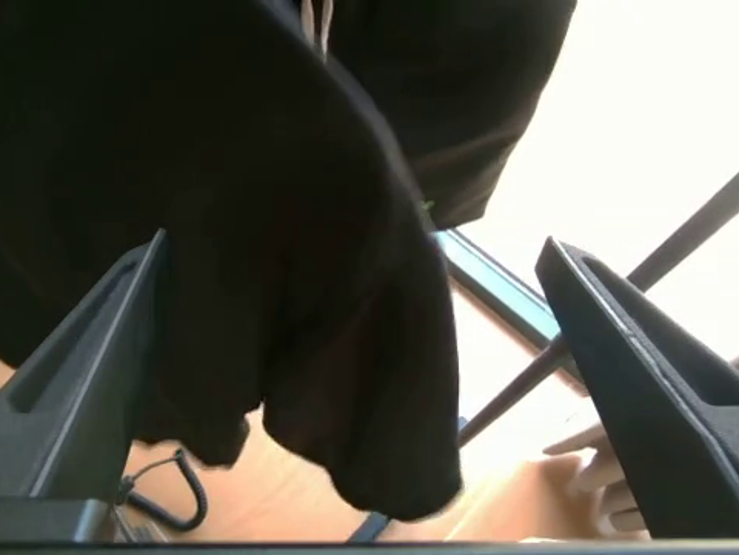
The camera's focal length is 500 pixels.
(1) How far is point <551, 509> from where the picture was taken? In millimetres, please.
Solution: approx. 1140 millimetres
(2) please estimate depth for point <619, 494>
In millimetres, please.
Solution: approx. 1078 millimetres
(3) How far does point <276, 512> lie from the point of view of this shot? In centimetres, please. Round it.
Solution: approx. 103 centimetres
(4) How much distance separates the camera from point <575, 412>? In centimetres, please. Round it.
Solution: approx. 121 centimetres
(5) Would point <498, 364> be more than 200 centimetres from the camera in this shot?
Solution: no
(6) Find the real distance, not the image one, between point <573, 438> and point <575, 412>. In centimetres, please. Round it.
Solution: approx. 8 centimetres
